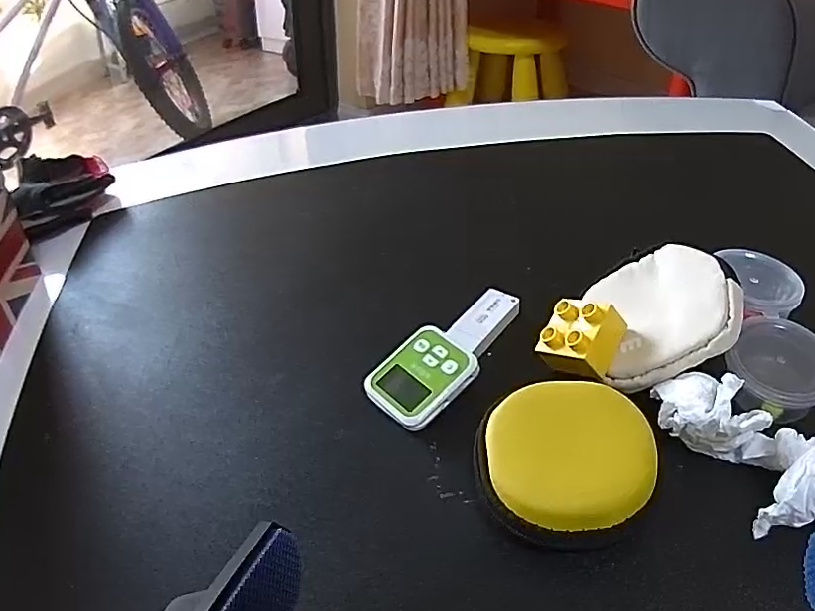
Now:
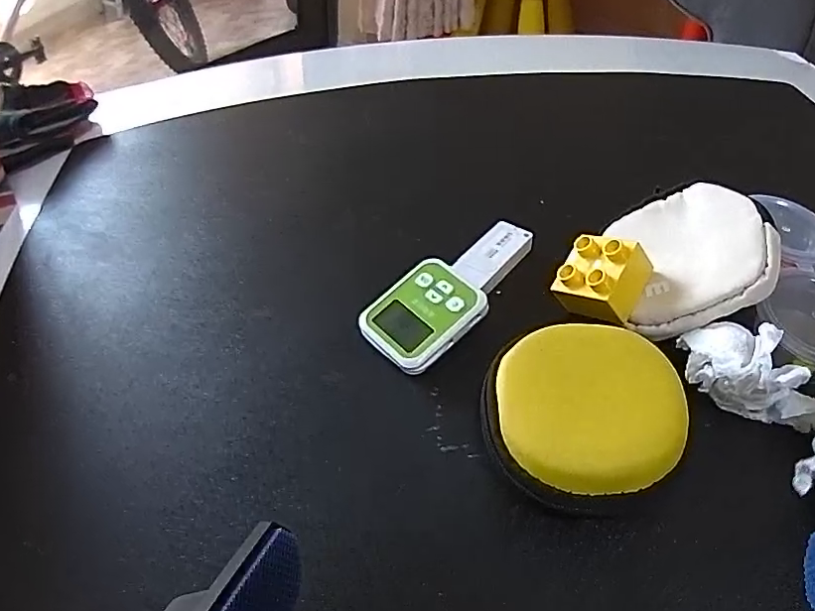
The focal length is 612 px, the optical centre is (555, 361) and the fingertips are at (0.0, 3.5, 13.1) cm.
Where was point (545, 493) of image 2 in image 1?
[530, 531]
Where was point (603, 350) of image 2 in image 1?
[581, 403]
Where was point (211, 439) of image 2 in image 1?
[236, 492]
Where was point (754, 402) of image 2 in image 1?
[720, 444]
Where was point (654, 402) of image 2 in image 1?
[627, 447]
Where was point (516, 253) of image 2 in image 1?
[504, 318]
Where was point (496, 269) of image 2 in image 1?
[486, 333]
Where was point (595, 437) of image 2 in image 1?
[576, 480]
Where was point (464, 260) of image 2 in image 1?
[457, 326]
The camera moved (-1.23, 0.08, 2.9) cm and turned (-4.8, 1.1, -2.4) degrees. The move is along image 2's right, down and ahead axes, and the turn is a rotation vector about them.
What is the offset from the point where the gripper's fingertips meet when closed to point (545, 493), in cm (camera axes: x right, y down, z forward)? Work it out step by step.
Same point in image 1: (530, 531)
Lens distortion: small
Without the rotation = (530, 531) rotated by (4.8, -1.1, 2.4) degrees = (513, 476)
Parallax in x = 513 - 545 = -32 px
Pixels from centre = 513 - 555 = -42 px
Depth = (focal length * move right - pixels from centre * move ahead) / parallax = (612 * (-1.23) - (-42) * 2.9) / (-32) = (-752.76 - (-121.8)) / (-32) = -630.96 / (-32) = 19.7 cm
Right of the camera = (x - centre x) * depth / focal length = (545 - 555) * 19.7 / 612 = -0.3 cm
Down from the camera = (y - centre y) * depth / focal length = (493 - 361) * 19.7 / 612 = 4.2 cm
From the fingertips = (right, down, depth) - fingertips = (-0.3, 4.2, 19.7) - (0.0, 3.5, 13.1) = (-0.3, 0.7, 6.6) cm
If I closed now, would that point be between the fingertips? no
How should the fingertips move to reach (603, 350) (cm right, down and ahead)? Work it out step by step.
Same point in image 1: (581, 403)
Lens distortion: small
Without the rotation = (581, 403) rotated by (4.8, -1.1, 2.4) degrees = (568, 352)
Parallax in x = 568 - 603 = -35 px
Pixels from centre = 568 - 555 = 13 px
Depth = (focal length * move right - pixels from centre * move ahead) / parallax = (612 * (-1.23) - 13 * 2.9) / (-35) = (-752.76 - 37.7) / (-35) = -790.46 / (-35) = 22.6 cm
Right of the camera = (x - centre x) * depth / focal length = (603 - 555) * 22.6 / 612 = 1.8 cm
Down from the camera = (y - centre y) * depth / focal length = (350 - 361) * 22.6 / 612 = -0.4 cm
From the fingertips = (right, down, depth) - fingertips = (1.8, -0.4, 22.6) - (0.0, 3.5, 13.1) = (1.8, -3.9, 9.5) cm
If I closed now, would that point be between the fingertips? no
